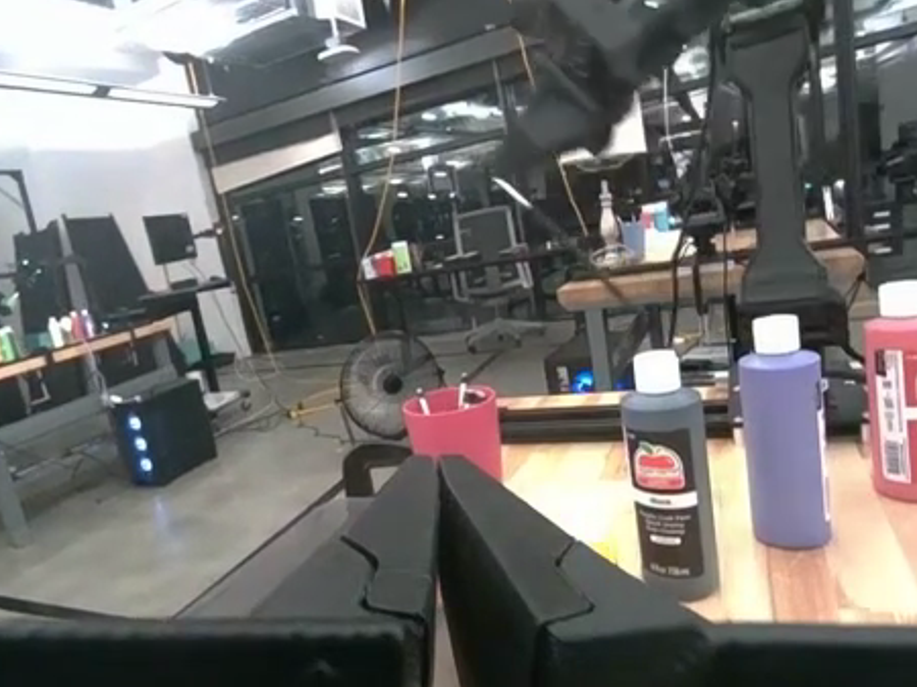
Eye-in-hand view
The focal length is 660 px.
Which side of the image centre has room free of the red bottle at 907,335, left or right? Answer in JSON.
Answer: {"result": "left"}
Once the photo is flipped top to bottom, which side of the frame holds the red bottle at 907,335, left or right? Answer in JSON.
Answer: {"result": "right"}
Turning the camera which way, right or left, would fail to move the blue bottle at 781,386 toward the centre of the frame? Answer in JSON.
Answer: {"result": "left"}
